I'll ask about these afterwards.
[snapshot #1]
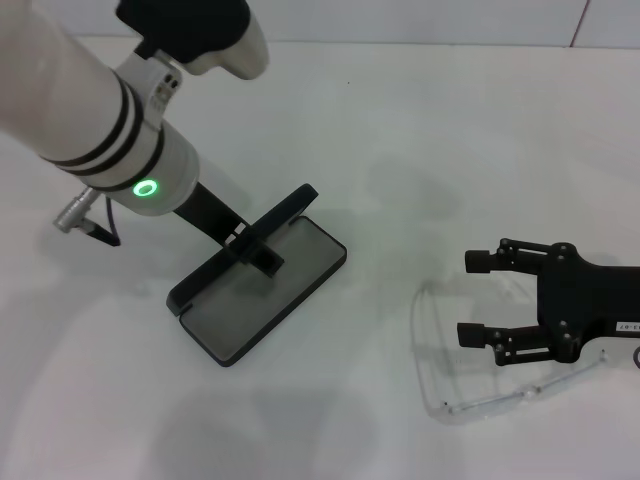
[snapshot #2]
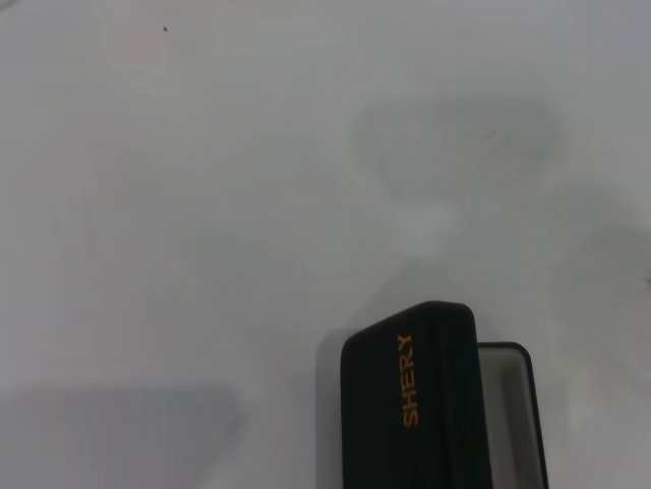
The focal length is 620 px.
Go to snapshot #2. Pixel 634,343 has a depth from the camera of 27.6 centimeters.
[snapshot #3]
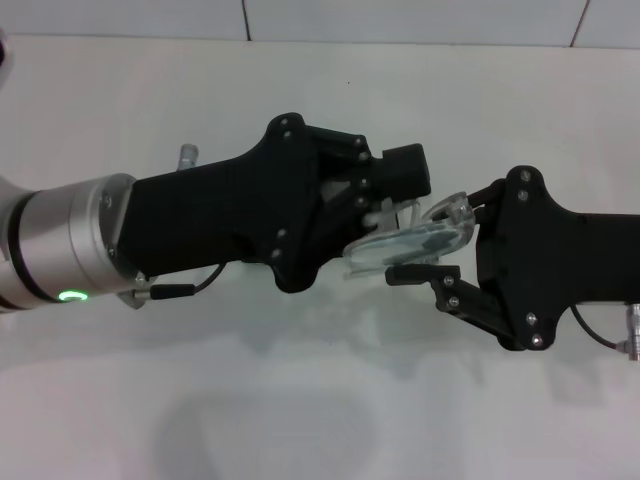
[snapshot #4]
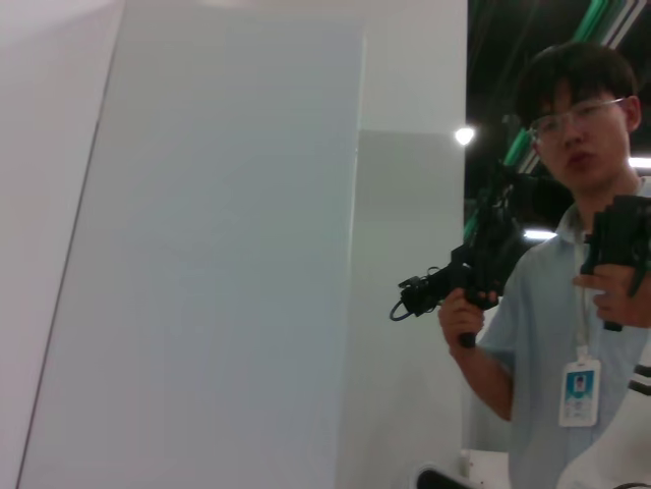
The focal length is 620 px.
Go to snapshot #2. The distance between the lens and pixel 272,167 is 30.4 centimeters.
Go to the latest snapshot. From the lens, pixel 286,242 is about 86.9 centimeters away.
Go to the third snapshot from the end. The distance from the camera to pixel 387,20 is 34.3 centimeters.
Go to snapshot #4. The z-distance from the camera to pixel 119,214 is 86.3 centimeters.
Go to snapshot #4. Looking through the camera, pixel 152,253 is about 85.3 centimeters away.
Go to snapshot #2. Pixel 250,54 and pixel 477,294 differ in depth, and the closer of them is pixel 477,294.
